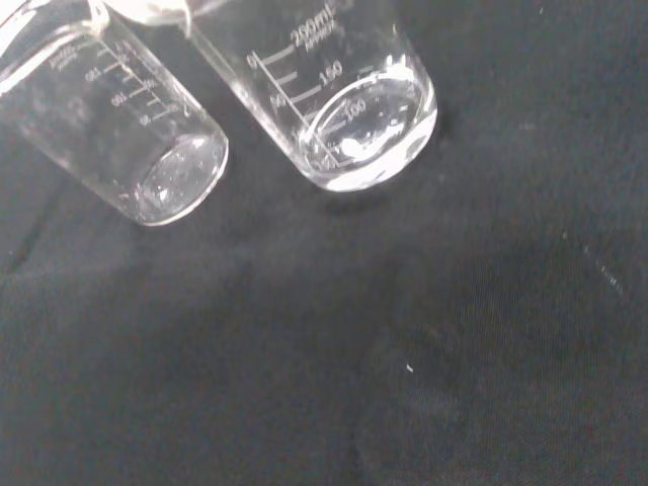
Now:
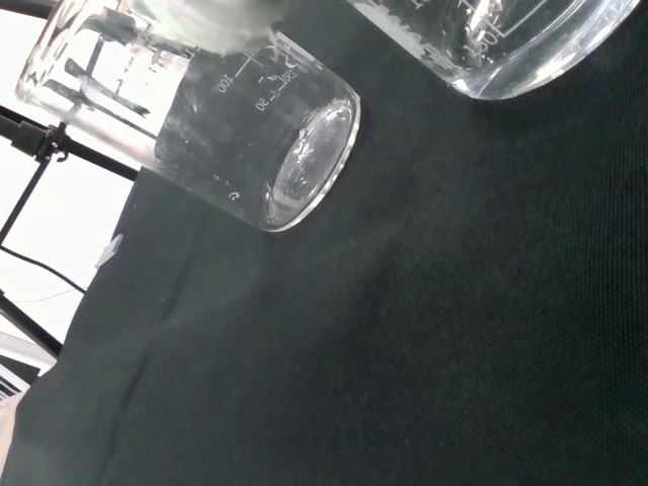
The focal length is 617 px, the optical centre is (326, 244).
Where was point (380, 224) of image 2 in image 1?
[238, 244]
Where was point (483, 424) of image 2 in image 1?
[294, 375]
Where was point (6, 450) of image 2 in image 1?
out of view
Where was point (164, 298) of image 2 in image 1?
[9, 250]
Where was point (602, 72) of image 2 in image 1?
[384, 196]
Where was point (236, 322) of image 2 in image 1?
[103, 288]
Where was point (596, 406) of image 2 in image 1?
[352, 370]
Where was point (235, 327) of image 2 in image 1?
[102, 292]
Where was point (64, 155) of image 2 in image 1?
out of view
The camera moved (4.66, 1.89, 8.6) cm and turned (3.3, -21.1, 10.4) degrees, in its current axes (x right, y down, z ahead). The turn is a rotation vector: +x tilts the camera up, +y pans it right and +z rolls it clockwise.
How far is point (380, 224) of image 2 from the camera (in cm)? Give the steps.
Match in image 1: (238, 244)
Lens distortion: small
With the camera's turn undone = (238, 244) rotated by (-3.3, 21.1, -10.4) degrees = (472, 275)
Disparity in x = 472 - 380 = 92 px
Pixels from centre = 472 - 326 = 146 px
Depth = (focal length × move right - pixels from centre × move ahead) / disparity = (617 × 4.66 - 146 × 8.6) / 92 = (2875.22 - 1255.6) / 92 = 1619.62 / 92 = 17.6 cm
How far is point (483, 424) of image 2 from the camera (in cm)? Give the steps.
Match in image 1: (294, 375)
Lens distortion: small
With the camera's turn undone = (294, 375) rotated by (-3.3, 21.1, -10.4) degrees = (558, 404)
Disparity in x = 558 - 483 = 75 px
Pixels from centre = 558 - 326 = 232 px
Depth = (focal length × move right - pixels from centre × move ahead) / disparity = (617 × 4.66 - 232 × 8.6) / 75 = (2875.22 - 1995.2) / 75 = 880.02 / 75 = 11.7 cm
